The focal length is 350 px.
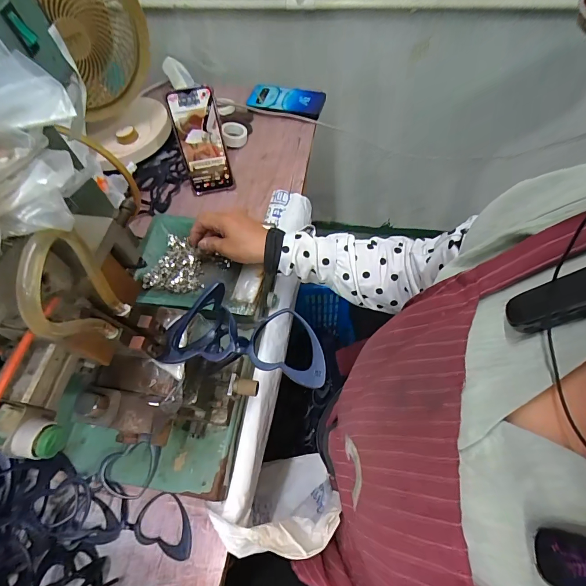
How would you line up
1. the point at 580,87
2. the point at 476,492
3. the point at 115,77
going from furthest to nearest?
the point at 580,87 > the point at 115,77 > the point at 476,492

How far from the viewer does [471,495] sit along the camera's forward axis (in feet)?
0.683

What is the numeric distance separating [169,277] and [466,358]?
1.297 ft

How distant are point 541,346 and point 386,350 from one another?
0.439ft

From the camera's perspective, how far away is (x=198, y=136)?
23.43 inches

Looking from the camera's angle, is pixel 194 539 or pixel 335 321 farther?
pixel 335 321

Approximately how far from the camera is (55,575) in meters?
0.371

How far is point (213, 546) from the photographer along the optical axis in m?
0.398

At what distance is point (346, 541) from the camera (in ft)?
1.457

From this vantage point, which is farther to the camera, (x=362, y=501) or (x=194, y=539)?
(x=194, y=539)

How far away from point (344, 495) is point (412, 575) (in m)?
0.240

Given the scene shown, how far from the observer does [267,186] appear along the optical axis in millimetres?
649

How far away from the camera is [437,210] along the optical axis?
1377 millimetres

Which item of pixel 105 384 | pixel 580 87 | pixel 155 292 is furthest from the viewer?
pixel 580 87

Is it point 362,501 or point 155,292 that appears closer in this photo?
point 362,501

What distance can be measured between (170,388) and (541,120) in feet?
3.598

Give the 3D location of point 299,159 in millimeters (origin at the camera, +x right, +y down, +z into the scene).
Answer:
(12, -256, 674)

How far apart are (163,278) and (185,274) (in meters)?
0.030

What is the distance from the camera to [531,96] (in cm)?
85.9

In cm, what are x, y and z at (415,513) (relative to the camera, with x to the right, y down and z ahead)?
(7.8, 14.1, 22.4)

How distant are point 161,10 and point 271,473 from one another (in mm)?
1125

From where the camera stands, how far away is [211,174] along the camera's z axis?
0.637m

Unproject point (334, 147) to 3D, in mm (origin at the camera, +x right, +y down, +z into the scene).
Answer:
(123, -432, 1044)
